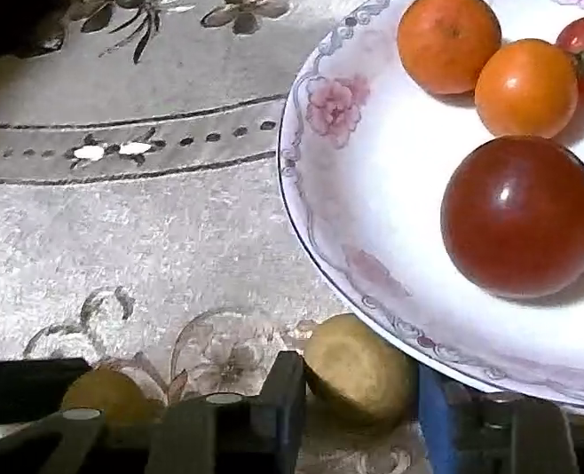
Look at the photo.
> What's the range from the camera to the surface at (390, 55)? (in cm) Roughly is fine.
22
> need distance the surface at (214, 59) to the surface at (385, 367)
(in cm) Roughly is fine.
17
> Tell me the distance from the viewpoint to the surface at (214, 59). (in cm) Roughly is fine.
27
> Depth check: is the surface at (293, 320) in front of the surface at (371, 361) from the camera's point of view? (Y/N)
N
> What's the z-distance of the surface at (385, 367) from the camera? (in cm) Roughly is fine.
15
